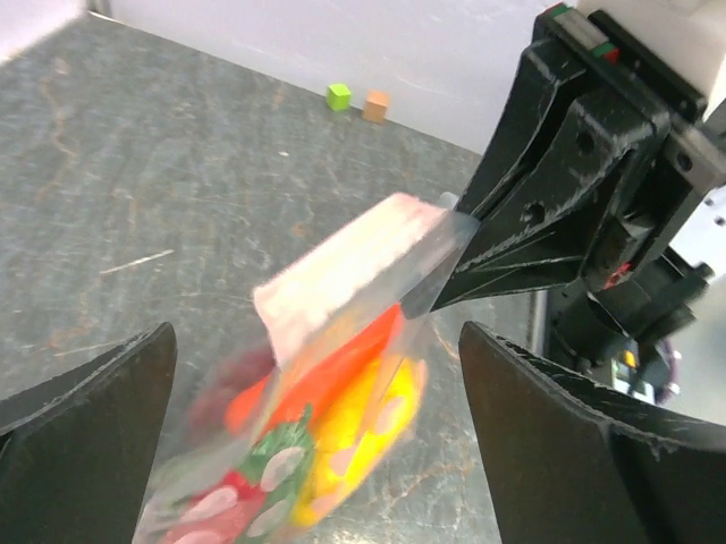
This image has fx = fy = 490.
the surface at (277,136) vs the surface at (681,224) nearer camera = The surface at (681,224)
the surface at (531,473) observed depth = 0.101 m
depth at the surface at (697,324) = 0.592 m
the surface at (361,230) range from camera = 0.169 m
true distance the surface at (531,473) to the surface at (361,230) = 0.094 m
